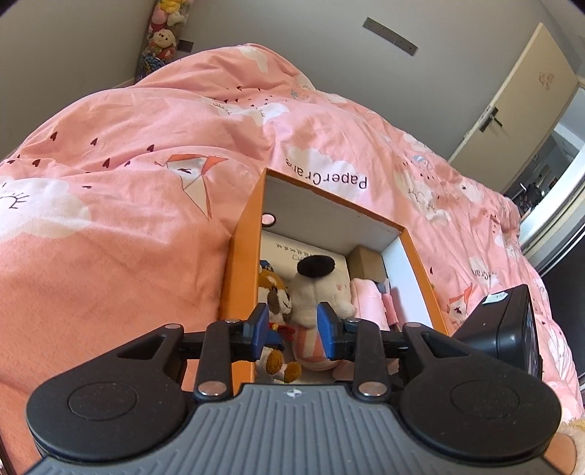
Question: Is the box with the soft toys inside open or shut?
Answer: Open

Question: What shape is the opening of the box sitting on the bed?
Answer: Rectangular

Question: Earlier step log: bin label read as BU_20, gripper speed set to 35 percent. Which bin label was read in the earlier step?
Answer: BU_20

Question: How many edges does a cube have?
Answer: A cube has twelve edges.

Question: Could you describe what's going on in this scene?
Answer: A black gripper is held over a bed covered with pink patterned bedding. In front of it is an open box with an orange outside, holding several soft toys. A grey wall and a pale door are in the background.

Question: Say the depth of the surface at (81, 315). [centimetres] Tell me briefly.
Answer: Close to 13.2 cm.

